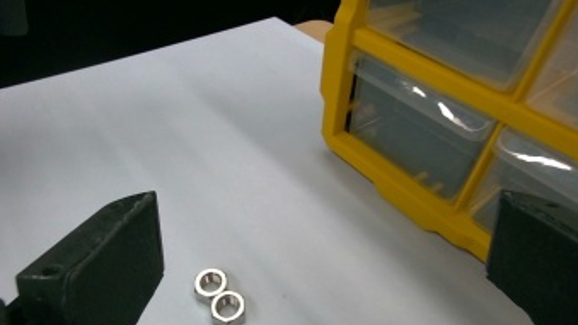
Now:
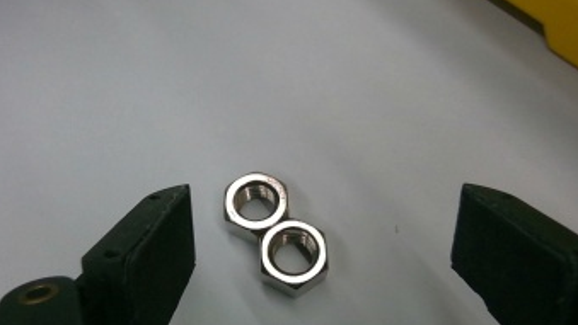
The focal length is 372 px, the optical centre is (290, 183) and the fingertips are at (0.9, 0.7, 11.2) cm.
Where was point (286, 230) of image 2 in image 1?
[225, 296]
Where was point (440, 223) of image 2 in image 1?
[306, 293]
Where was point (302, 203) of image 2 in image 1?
[235, 283]
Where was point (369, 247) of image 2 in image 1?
[269, 305]
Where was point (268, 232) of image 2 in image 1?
[216, 297]
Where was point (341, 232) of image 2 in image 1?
[255, 297]
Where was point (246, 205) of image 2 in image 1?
[206, 285]
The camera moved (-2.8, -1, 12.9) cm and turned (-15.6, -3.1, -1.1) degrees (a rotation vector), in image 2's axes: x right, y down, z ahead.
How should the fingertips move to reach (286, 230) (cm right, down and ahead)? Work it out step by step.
Same point in image 1: (225, 296)
Lens distortion: small
Without the rotation = (225, 296) rotated by (15.6, 3.1, 1.1) degrees = (247, 190)
Shift in y = 190 - 230 = -40 px
Pixels from centre = 190 - 183 = 7 px
Depth = (focal length · move down - pixels from centre · move ahead) / shift = (372 · (-1) - 7 · 12.9) / (-40) = (-372 - 90.3) / (-40) = -462.3 / (-40) = 11.6 cm
Right of the camera = (x - centre x) · depth / focal length = (286 - 290) · 11.6 / 372 = -0.1 cm
Down from the camera = (y - centre y) · depth / focal length = (230 - 183) · 11.6 / 372 = 1.5 cm
Offset = (right, down, depth) - fingertips = (-0.1, 1.5, 11.6) - (0.9, 0.7, 11.2) = (-1.0, 0.8, 0.4) cm
Would the fingertips close on that exact spot? yes
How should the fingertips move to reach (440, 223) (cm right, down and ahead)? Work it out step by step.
Same point in image 1: (306, 293)
Lens distortion: small
Without the rotation = (306, 293) rotated by (15.6, 3.1, 1.1) degrees = (324, 189)
Shift in x = 324 - 440 = -116 px
Pixels from centre = 324 - 290 = 34 px
Depth = (focal length · move right - pixels from centre · move ahead) / shift = (372 · (-2.8) - 34 · 12.9) / (-116) = (-1041.6 - 438.6) / (-116) = -1480.2 / (-116) = 12.8 cm
Right of the camera = (x - centre x) · depth / focal length = (440 - 290) · 12.8 / 372 = 5.2 cm
Down from the camera = (y - centre y) · depth / focal length = (223 - 183) · 12.8 / 372 = 1.4 cm
Offset = (right, down, depth) - fingertips = (5.2, 1.4, 12.8) - (0.9, 0.7, 11.2) = (4.3, 0.7, 1.6) cm
Would the fingertips close on that exact spot? maybe
